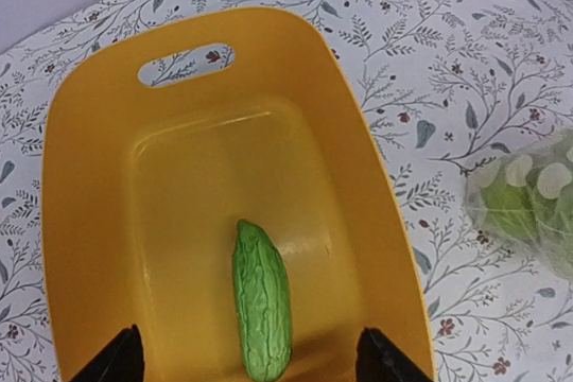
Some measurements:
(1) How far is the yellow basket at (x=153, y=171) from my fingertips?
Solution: 260 mm.
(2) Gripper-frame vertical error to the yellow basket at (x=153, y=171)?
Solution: Down 62 mm.
